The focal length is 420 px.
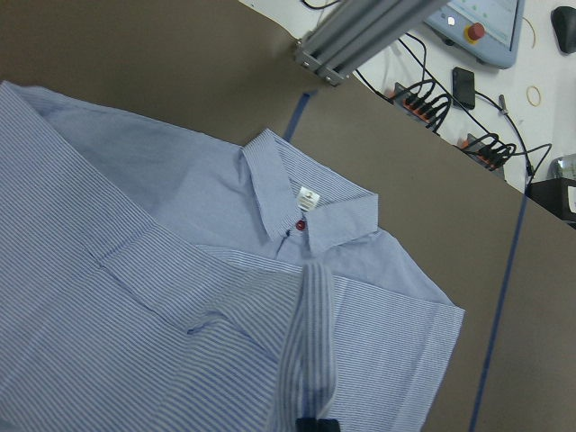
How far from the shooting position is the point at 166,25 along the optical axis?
1.429 feet

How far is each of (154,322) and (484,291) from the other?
0.454 metres

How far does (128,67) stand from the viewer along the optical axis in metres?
0.413

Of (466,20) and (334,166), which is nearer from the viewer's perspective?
(334,166)

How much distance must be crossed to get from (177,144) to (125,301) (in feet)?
0.528

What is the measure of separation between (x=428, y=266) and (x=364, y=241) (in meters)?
0.109

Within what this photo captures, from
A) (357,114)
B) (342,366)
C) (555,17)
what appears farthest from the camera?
(555,17)

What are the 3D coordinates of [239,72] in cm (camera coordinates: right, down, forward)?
(-5.4, -16.3, 46.6)

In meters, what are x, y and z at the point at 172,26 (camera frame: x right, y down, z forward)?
(-0.121, -0.201, 0.438)

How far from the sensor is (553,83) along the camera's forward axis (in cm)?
92.3

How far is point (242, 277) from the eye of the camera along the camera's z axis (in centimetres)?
43.4

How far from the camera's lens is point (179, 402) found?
0.288 m

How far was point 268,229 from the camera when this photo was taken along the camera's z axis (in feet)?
1.475

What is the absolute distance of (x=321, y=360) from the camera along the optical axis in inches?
6.57

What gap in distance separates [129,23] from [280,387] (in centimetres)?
39.5

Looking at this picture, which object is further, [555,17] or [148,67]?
[555,17]

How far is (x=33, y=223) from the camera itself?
362 millimetres

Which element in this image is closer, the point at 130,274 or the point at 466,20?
the point at 130,274

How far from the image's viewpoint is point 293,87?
0.494 meters

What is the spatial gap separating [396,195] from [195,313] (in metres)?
0.296

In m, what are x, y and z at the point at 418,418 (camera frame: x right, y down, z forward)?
(0.158, 0.244, 0.509)

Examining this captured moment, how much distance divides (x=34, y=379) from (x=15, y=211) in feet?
0.467

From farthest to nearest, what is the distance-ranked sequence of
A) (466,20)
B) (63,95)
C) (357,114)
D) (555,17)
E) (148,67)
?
(555,17)
(466,20)
(357,114)
(148,67)
(63,95)
